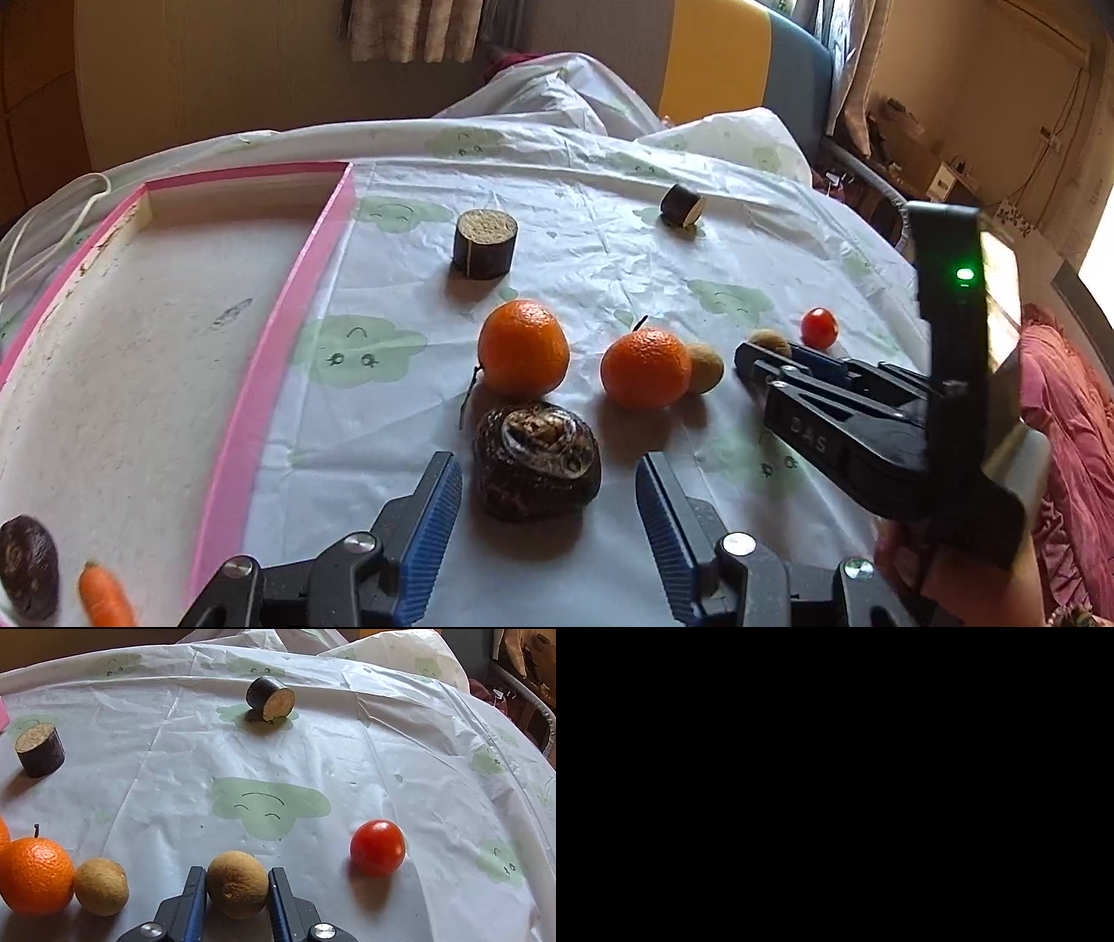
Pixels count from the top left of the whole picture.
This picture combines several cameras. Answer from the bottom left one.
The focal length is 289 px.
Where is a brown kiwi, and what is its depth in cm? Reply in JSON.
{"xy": [238, 883], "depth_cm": 10.7}
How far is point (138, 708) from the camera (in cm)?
23.7
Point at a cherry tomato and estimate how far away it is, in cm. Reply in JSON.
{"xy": [378, 847], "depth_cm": 12.2}
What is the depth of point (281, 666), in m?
0.289
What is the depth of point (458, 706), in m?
0.285
